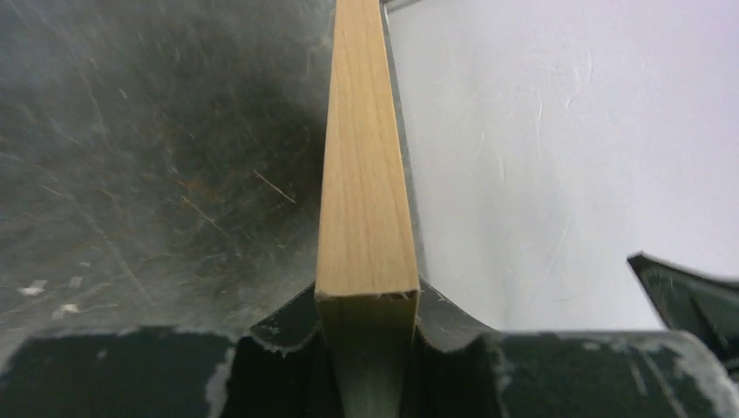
Query: Does the spot at <111, 131> fall at a range of less than 10 centimetres from the camera? (yes/no)
Result: No.
Query: From the camera's point of view, is the spot at <169, 365> more than 7.3 centimetres away? (yes/no)
Result: No.
Query: I need the depth offset of the spot at <613, 290> relative to the spot at <218, 313>, please. A rough figure will do. Reply in plain English.
Result: Relative to the spot at <218, 313>, the spot at <613, 290> is further back by 30 centimetres.
Query: Determine whether the spot at <54, 100> is located at a distance greater than 60 centimetres from the camera. (yes/no)
Result: No.
Query: depth of the spot at <178, 29>
A rough figure will do. Reply in plain English.
Result: Along the camera's viewing axis, the spot at <178, 29> is 35 centimetres out.
Query: Give me the depth of the spot at <638, 302>. A rough figure will do. Reply in plain English.
Result: The spot at <638, 302> sits 63 centimetres from the camera.
